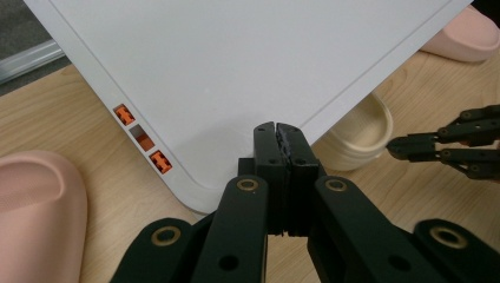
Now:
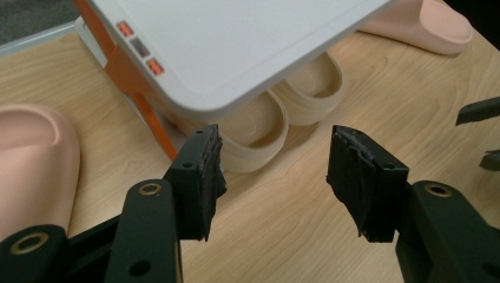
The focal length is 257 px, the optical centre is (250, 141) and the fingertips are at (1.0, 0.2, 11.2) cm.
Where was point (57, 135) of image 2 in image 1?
[61, 185]
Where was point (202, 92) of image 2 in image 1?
[213, 186]
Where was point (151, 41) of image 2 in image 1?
[155, 128]
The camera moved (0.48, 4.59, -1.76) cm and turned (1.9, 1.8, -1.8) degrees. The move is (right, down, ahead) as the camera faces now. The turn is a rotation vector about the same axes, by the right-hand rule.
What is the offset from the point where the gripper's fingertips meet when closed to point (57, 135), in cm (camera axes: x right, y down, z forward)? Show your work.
Same point in image 1: (61, 185)
Lens distortion: small
Without the rotation = (61, 185) rotated by (-1.9, -1.8, 1.8) degrees = (46, 189)
Disparity in y = 189 - 135 = 54 px
Pixels from centre = 189 - 141 = 48 px
Depth = (focal length * move down - pixels from centre * move ahead) / disparity = (257 * 4.59 - 48 * (-1.76)) / 54 = (1179.63 - (-84.48)) / 54 = 1264.11 / 54 = 23.4 cm
Right of the camera ~ -17.8 cm
Down from the camera ~ -0.6 cm
Offset = (right, down, depth) - fingertips = (-17.8, -0.6, 23.4) - (1.0, 0.2, 11.2) = (-18.8, -0.8, 12.2) cm
Would the fingertips close on that exact spot? no
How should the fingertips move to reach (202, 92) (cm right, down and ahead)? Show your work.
Same point in image 1: (213, 186)
Lens distortion: small
Without the rotation = (213, 186) rotated by (-1.9, -1.8, 1.8) degrees = (203, 194)
Disparity in y = 194 - 92 = 102 px
Pixels from centre = 194 - 141 = 53 px
Depth = (focal length * move down - pixels from centre * move ahead) / disparity = (257 * 4.59 - 53 * (-1.76)) / 102 = (1179.63 - (-93.28)) / 102 = 1272.91 / 102 = 12.5 cm
Right of the camera = (x - centre x) * depth / focal length = (202 - 250) * 12.5 / 257 = -2.3 cm
Down from the camera = (y - centre y) * depth / focal length = (92 - 141) * 12.5 / 257 = -2.4 cm
Offset = (right, down, depth) - fingertips = (-2.3, -2.4, 12.5) - (1.0, 0.2, 11.2) = (-3.3, -2.6, 1.3) cm
Would the fingertips close on that exact spot? no
